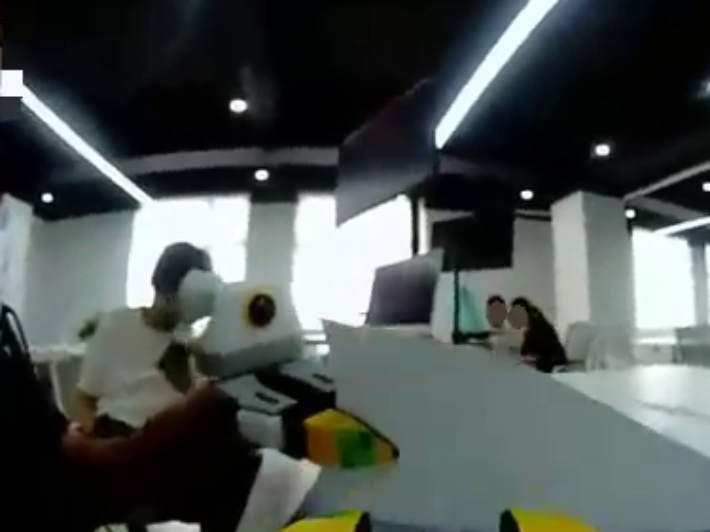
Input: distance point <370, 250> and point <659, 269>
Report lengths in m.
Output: 3.96 m.
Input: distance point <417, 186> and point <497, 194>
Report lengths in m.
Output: 4.14 m.
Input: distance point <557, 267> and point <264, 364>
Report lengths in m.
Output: 4.90 m.
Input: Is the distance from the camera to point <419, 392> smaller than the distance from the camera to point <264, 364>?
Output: Yes.
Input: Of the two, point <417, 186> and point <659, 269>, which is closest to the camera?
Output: Point <417, 186>.
